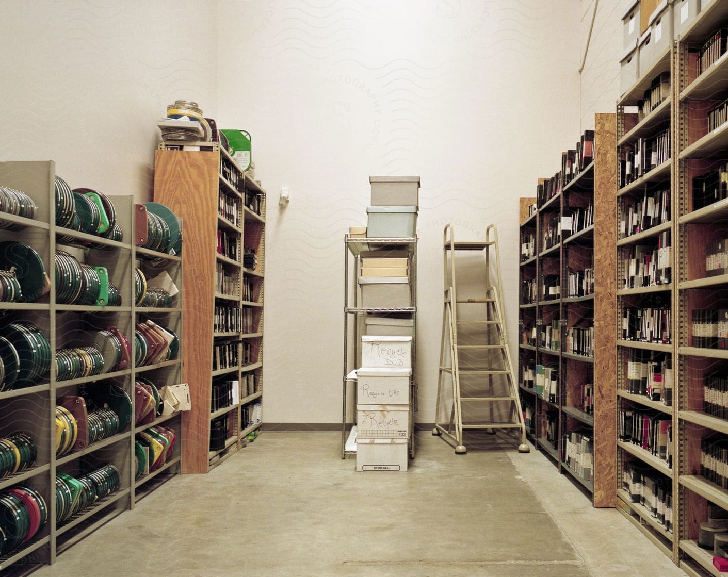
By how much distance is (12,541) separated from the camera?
8.25 feet

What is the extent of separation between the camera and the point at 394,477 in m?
4.33

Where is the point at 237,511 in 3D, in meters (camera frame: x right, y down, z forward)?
(-0.70, 1.25, 3.53)

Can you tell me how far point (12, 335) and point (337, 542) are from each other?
5.56ft

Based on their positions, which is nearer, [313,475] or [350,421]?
[313,475]

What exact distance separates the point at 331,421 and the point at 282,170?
2546 millimetres

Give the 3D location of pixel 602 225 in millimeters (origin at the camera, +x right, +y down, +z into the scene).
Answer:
(1381, -366, 3650)

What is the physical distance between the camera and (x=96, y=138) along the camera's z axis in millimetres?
4080

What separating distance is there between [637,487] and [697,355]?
1.06 meters

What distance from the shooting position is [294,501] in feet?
12.3

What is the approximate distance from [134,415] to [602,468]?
2.68m

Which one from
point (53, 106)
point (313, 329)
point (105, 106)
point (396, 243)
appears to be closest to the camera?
point (53, 106)

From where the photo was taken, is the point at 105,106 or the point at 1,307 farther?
the point at 105,106

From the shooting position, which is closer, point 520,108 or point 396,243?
point 396,243

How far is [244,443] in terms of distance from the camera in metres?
5.60

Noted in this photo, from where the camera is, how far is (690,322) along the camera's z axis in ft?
8.82

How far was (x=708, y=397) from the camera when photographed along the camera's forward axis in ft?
8.52

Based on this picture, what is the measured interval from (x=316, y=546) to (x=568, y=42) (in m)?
5.50

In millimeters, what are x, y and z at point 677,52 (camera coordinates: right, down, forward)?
(1378, -1038, 2795)

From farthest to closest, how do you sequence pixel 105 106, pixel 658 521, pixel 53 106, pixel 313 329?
pixel 313 329, pixel 105 106, pixel 53 106, pixel 658 521

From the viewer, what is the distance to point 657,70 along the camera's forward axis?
10.0 feet

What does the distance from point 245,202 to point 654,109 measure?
12.4ft

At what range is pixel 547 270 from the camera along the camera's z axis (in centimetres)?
521
